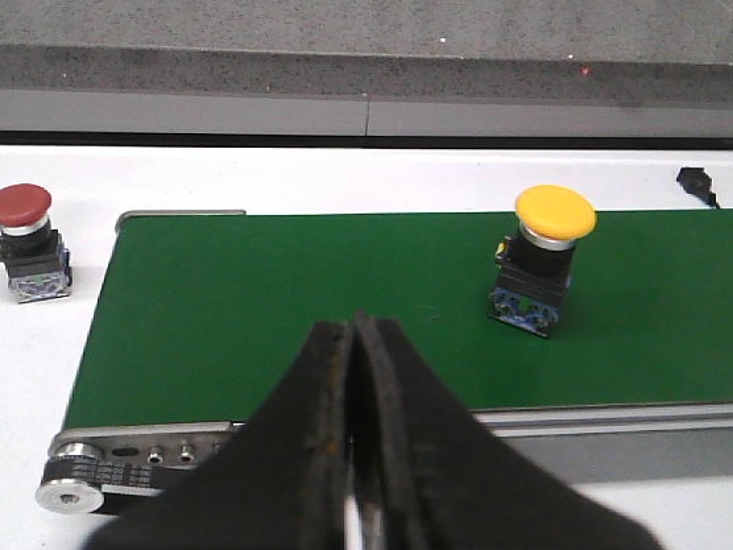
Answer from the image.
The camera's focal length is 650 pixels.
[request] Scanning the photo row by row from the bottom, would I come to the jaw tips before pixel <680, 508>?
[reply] No.
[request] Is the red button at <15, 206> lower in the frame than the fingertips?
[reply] No.
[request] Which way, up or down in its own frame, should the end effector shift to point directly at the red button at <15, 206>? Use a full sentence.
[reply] In the end effector's frame, the vertical direction toward the red button at <15, 206> is down.
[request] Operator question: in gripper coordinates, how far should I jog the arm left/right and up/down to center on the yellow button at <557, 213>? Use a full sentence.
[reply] To line the gripper up with the yellow button at <557, 213> in its own frame, it should move 107 mm to the right and 41 mm down.
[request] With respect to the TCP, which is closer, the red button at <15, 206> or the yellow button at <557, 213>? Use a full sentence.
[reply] Relative to the fingertips, the closer of the red button at <15, 206> and the yellow button at <557, 213> is the yellow button.
